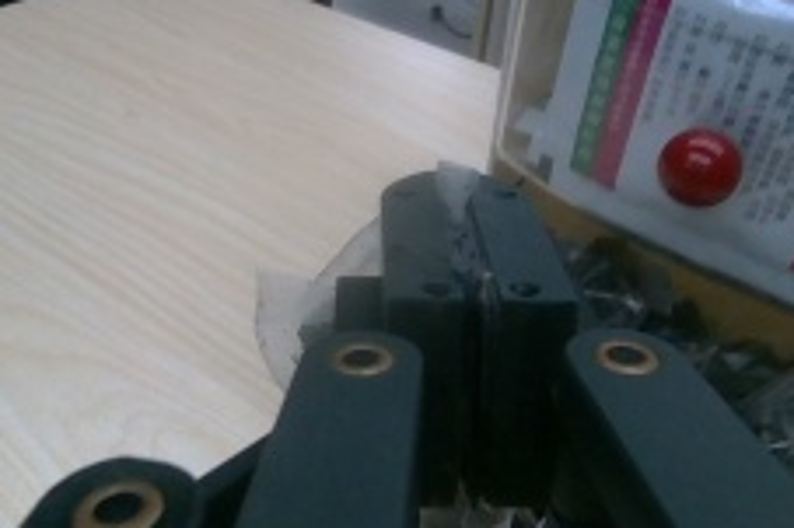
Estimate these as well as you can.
Let me know the depth of the red knob at (697,169). Give it in cm. No need to be exact. Format: JSON
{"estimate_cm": 16}
